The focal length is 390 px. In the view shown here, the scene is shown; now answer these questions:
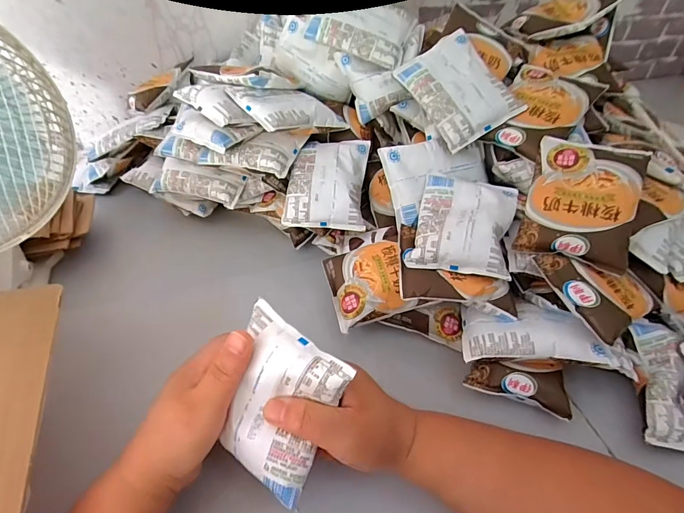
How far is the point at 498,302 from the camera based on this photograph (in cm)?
38.6

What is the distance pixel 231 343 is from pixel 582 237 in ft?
1.066

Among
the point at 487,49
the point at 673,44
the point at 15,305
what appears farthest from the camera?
the point at 673,44

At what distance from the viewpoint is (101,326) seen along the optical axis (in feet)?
1.356

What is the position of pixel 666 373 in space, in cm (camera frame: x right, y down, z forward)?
(29.3, 10.6, 35.7)

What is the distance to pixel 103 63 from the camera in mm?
650

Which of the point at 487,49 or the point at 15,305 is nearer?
the point at 15,305

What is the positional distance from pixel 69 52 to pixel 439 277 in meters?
0.676

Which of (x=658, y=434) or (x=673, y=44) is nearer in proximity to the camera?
(x=658, y=434)

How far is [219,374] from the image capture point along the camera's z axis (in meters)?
0.274

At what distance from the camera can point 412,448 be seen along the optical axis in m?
0.296

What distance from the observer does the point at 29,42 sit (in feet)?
1.989

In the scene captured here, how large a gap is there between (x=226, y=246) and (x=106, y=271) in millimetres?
144

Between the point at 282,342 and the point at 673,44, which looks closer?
the point at 282,342

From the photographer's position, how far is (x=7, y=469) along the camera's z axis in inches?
9.44

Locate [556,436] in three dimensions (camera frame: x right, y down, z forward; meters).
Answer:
(0.204, 0.171, 0.374)

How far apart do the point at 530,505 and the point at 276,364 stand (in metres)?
0.196

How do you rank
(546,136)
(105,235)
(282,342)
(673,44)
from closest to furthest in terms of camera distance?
(282,342)
(546,136)
(105,235)
(673,44)

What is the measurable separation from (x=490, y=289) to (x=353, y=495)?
0.717 ft

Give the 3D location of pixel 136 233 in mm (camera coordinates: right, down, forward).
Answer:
(-287, -33, 552)

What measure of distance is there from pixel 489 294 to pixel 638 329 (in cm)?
14.5

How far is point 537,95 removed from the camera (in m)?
0.448

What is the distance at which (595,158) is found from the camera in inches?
15.40
